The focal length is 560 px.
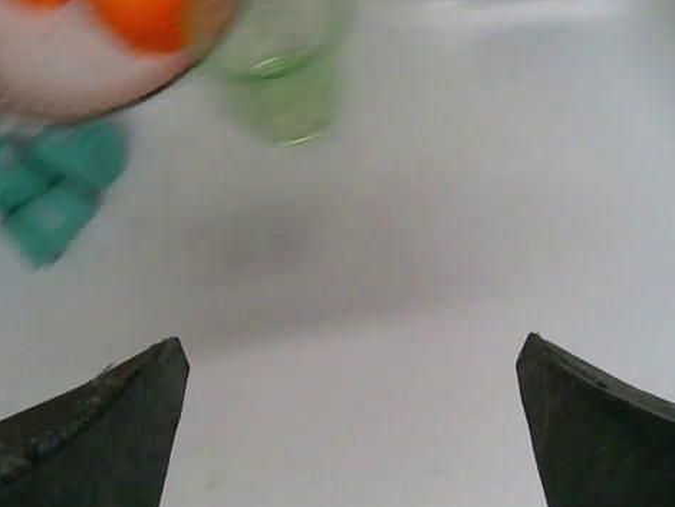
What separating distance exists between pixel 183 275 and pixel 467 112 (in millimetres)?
177

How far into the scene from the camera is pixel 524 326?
0.274m

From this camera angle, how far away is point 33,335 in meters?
0.296

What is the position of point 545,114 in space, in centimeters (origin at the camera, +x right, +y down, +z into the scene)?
(11.1, -7.4, 30.6)

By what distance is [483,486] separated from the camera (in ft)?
0.834

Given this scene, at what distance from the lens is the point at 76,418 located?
88 millimetres

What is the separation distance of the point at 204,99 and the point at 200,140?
2.5 centimetres

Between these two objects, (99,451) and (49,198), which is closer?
(99,451)

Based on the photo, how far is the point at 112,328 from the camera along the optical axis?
293mm

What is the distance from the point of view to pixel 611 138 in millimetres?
298

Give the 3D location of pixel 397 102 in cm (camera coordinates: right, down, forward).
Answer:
(3.3, -8.3, 31.6)

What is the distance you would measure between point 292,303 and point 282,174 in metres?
0.073

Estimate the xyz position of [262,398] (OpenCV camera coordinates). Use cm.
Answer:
(-3.7, 7.2, 27.5)

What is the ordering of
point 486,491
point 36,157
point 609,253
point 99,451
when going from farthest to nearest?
1. point 36,157
2. point 609,253
3. point 486,491
4. point 99,451

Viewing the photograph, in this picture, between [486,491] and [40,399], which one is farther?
[40,399]

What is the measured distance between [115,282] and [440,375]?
0.584 ft

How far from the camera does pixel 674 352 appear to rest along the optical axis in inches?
10.39

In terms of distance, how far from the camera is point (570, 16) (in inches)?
12.67

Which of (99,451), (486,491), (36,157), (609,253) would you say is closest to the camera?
(99,451)

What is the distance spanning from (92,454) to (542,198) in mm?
258

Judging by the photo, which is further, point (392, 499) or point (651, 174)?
point (651, 174)

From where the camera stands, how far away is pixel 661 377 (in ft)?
0.858

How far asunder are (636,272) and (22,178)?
12.50 inches
